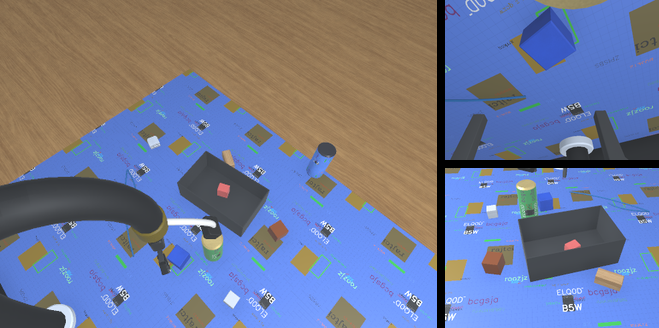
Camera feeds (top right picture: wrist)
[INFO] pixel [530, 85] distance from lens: 25.6 centimeters
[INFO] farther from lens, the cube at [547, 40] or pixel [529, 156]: Pixel [529, 156]
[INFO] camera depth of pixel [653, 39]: 20.2 centimeters
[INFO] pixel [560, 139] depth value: 39.5 centimeters
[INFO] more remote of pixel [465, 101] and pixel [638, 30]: Pixel [465, 101]
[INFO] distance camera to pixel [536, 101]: 28.5 centimeters
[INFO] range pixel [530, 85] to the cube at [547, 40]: 12.0 centimeters
